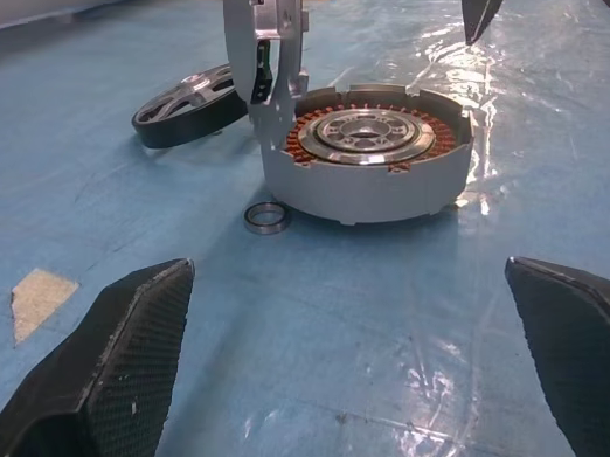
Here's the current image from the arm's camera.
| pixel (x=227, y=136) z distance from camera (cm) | 27 |
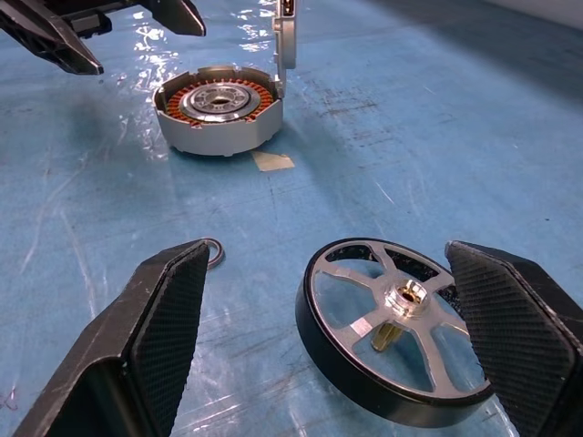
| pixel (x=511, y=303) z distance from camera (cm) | 7 |
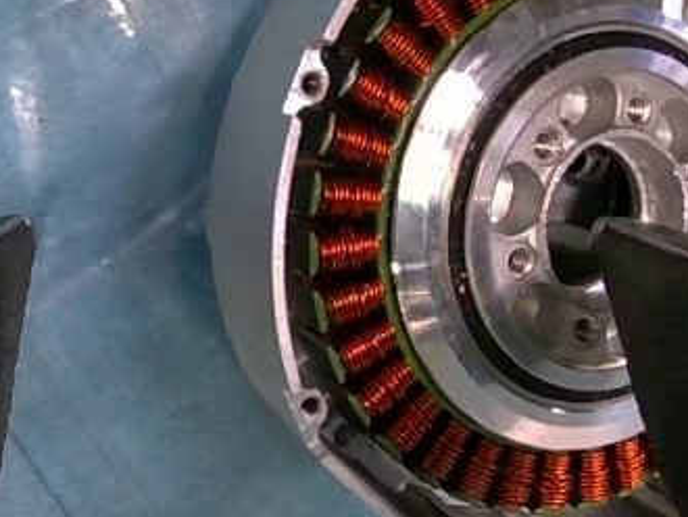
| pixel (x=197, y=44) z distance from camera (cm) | 11 |
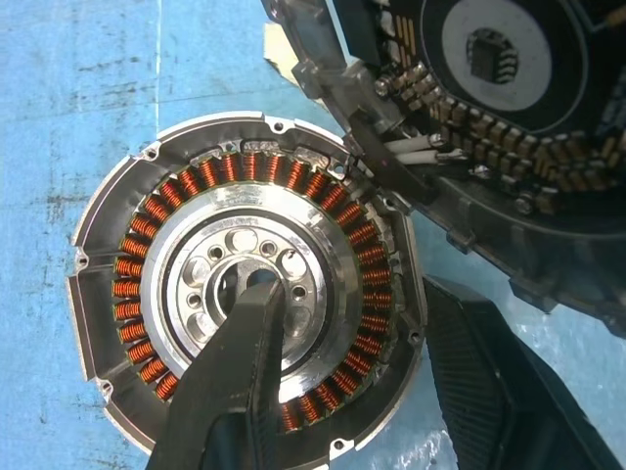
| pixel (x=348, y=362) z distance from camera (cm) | 11 |
